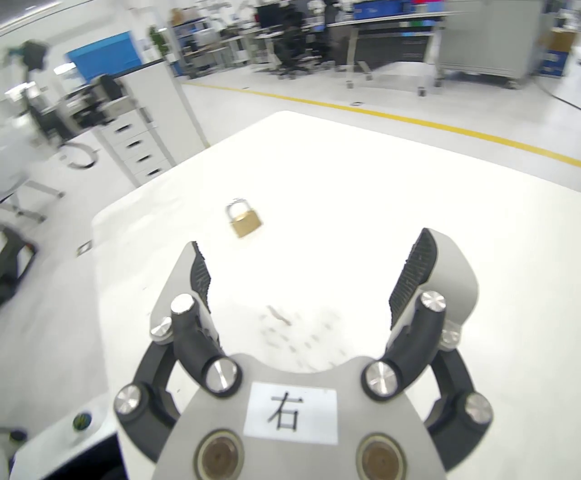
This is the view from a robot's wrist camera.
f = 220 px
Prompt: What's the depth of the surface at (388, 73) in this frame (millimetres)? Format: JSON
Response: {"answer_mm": 2939}

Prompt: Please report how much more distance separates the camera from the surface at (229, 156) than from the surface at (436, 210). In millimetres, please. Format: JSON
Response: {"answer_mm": 265}

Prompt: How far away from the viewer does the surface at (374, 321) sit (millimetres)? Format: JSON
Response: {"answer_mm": 211}

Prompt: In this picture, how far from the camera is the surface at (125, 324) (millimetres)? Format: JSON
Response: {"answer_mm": 281}

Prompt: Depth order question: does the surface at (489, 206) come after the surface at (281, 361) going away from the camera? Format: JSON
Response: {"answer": true}

